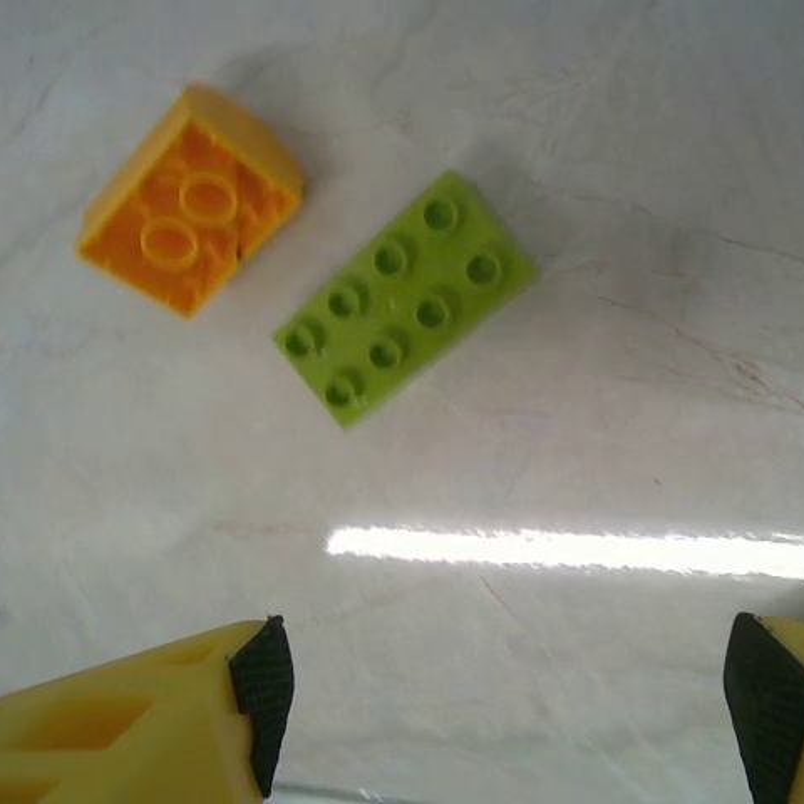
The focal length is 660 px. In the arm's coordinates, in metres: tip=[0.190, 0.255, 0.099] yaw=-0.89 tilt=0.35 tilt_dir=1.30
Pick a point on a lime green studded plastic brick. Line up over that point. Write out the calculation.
Lime green studded plastic brick: pixel (443, 267)
Where the gripper would land: (574, 476)
Gap right in the picture ≈ -0.029 m
Gap up in the picture ≈ 0.056 m
Picture right, in the arm's axes = (cos(yaw), sin(yaw)) = (cos(-0.89), sin(-0.89)) = (0.629, -0.777)
Picture up, in the arm's axes = (-sin(yaw), cos(yaw)) = (0.777, 0.629)
Move = gap right × picture right + gap up × picture up = -0.029 × (0.629, -0.777) + 0.056 × (0.777, 0.629) = (0.025, 0.058) m
Goal = tip + move = (0.190, 0.255) + (0.025, 0.058) = (0.215, 0.313) m
Distance to move = √(0.025² + 0.058²) = 0.063 m
Lined up before the move (within 0.02 m)? 0.063 ≥ 0.02, so no
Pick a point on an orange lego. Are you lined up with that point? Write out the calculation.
Orange lego: pixel (211, 183)
Where the gripper would land: (574, 476)
Gap right in the picture ≈ -0.084 m
Gap up in the picture ≈ 0.077 m
Picture right, in the arm's axes = (cos(yaw), sin(yaw)) = (cos(-0.89), sin(-0.89)) = (0.629, -0.777)
Picture up, in the arm's axes = (-sin(yaw), cos(yaw)) = (0.777, 0.629)
Move = gap right × picture right + gap up × picture up = -0.084 × (0.629, -0.777) + 0.077 × (0.777, 0.629) = (0.007, 0.114) m
Goal = tip + move = (0.190, 0.255) + (0.007, 0.114) = (0.197, 0.369) m
Distance to move = √(0.007² + 0.114²) = 0.114 m
Lined up (within 0.02 m)? 0.114 ≥ 0.02, so no
